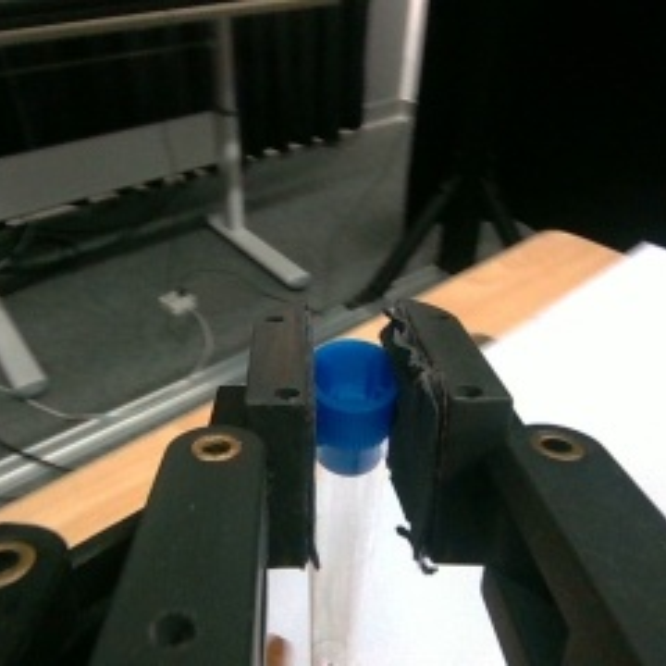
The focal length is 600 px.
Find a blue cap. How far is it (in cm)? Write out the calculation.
Position in the image: (353, 367)
Endpoints: (355, 339), (355, 473)
Size in pixels = 473 - 339 = 134 px
Actual size ≈ 2.2 cm
Distance from the camera = focal length * actual size / size in pixels = 600 * 2.2 / 134 = 9.9 cm
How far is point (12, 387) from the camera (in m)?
1.337
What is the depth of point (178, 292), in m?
1.622
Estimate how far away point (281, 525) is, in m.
0.080
